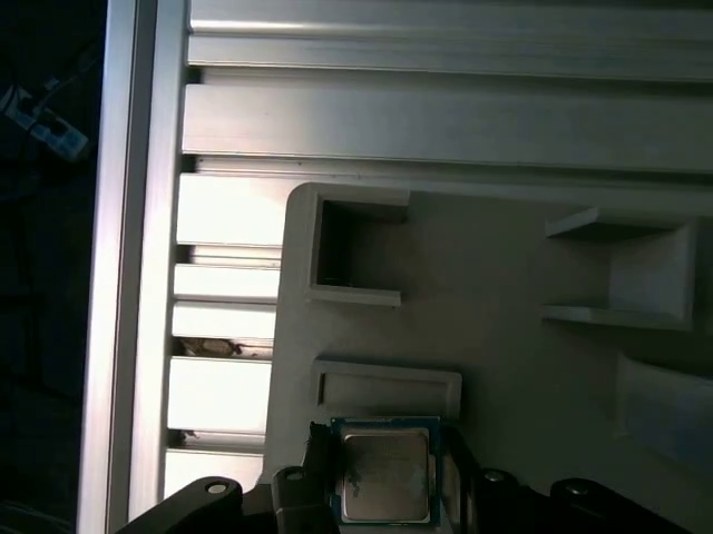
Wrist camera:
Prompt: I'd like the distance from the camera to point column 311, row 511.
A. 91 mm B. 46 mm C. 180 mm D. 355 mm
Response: A.

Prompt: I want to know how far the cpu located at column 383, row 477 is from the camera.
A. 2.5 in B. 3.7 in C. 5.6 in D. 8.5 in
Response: C.

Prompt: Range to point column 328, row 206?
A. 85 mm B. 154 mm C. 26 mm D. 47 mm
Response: B.

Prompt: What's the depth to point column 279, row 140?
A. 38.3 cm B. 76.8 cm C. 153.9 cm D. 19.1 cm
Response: D.

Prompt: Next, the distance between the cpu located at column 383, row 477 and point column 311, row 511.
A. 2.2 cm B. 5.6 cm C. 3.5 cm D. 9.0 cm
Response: B.

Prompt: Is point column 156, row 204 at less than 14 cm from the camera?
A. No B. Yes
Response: A.

